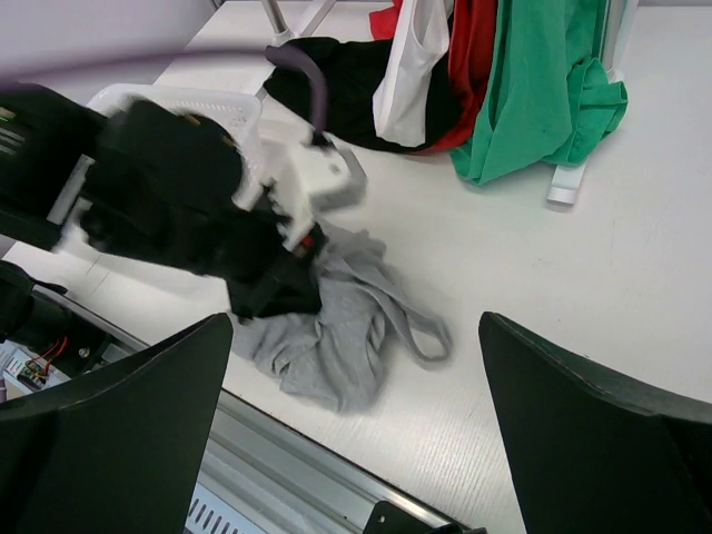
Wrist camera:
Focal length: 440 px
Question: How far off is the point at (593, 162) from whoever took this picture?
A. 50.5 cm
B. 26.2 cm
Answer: A

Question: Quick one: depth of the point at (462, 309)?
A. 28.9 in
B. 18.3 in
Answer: B

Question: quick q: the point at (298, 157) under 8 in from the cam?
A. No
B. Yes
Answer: A

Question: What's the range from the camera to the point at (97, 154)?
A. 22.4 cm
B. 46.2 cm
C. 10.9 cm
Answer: A

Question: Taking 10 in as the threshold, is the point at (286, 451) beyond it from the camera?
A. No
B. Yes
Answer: B

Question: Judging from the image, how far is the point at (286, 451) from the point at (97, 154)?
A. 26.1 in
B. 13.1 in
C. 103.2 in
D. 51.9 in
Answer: B

